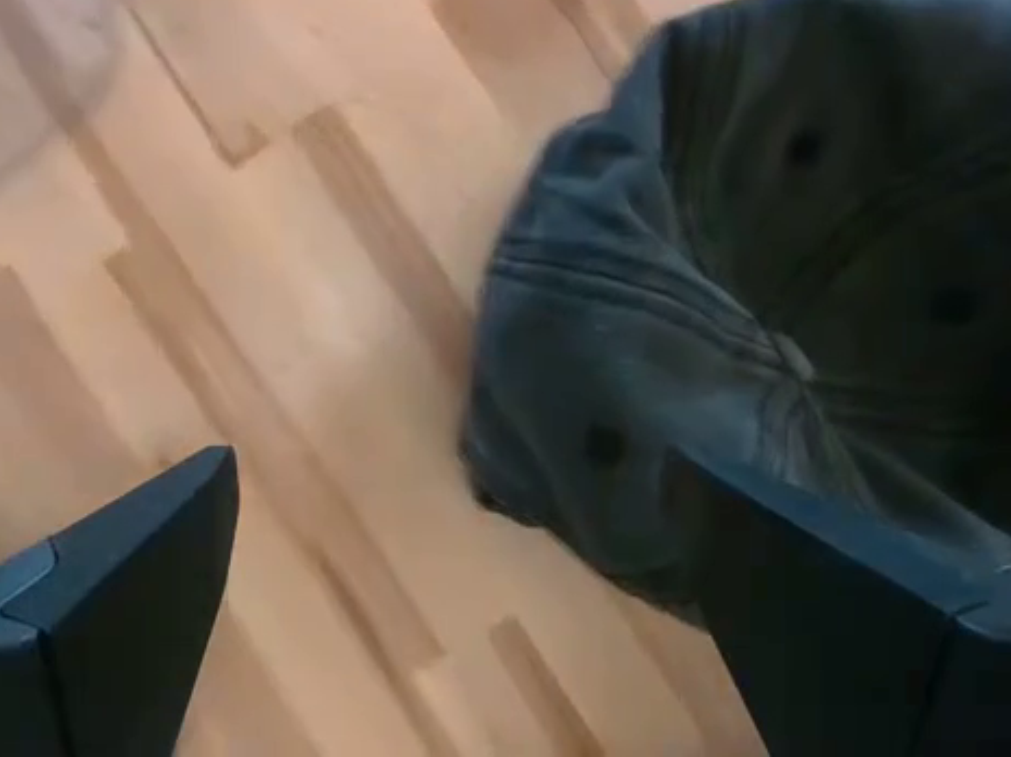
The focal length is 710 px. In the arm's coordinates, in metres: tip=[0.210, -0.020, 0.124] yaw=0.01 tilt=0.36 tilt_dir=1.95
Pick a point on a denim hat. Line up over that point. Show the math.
Denim hat: pixel (790, 296)
Spot straight below the gripper: (484, 423)
Error right in the image ≈ 0.092 m
Error up in the image ≈ 0.038 m
Image right, in the arm's axes = (cos(yaw), sin(yaw)) = (cos(0.01), sin(0.01)) = (1.000, 0.010)
Image up, in the arm's axes = (-sin(yaw), cos(yaw)) = (-0.010, 1.000)
Move = error right × image right + error up × image up = 0.092 × (1.000, 0.010) + 0.038 × (-0.010, 1.000) = (0.092, 0.039) m
Target = tip + move = (0.210, -0.020) + (0.092, 0.039) = (0.302, 0.019) m
Distance to move = √(0.092² + 0.039²) = 0.100 m
Already lined up (within 0.02 m)? 0.100 ≥ 0.02, so no
